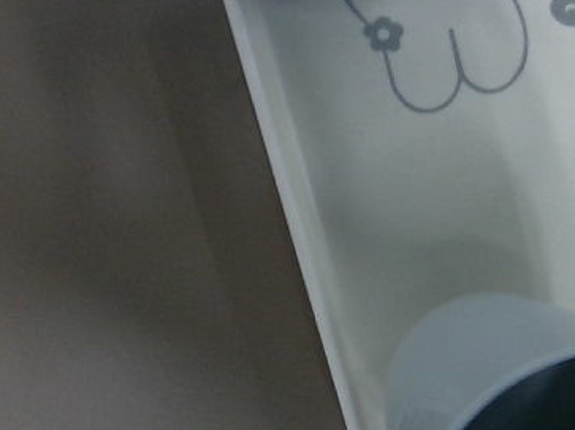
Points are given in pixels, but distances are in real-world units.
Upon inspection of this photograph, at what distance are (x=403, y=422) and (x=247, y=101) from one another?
9.3cm

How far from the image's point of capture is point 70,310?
0.202 m

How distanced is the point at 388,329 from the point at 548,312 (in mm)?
45

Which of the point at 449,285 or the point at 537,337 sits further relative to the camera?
the point at 449,285

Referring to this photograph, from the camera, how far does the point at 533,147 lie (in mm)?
208

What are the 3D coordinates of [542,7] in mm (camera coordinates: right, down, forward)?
(72, -59, 204)

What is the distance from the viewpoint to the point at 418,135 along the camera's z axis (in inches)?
8.06

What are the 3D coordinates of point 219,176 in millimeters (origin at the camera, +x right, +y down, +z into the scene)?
(-18, -11, 201)

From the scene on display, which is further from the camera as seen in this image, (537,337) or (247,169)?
(247,169)

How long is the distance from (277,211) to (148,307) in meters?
0.044

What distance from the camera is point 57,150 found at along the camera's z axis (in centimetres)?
19.7

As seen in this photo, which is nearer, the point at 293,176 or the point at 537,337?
the point at 537,337

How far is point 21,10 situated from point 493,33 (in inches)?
4.93

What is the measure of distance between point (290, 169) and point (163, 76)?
41 millimetres

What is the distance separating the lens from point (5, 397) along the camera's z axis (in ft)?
0.664

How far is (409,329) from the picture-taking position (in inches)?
8.32

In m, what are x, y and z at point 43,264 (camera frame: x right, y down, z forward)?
(-0.064, 0.013, 0.200)

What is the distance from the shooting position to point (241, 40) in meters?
0.195

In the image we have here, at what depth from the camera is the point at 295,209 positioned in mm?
202

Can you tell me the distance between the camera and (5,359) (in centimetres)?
20.1

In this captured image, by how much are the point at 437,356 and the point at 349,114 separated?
70 mm
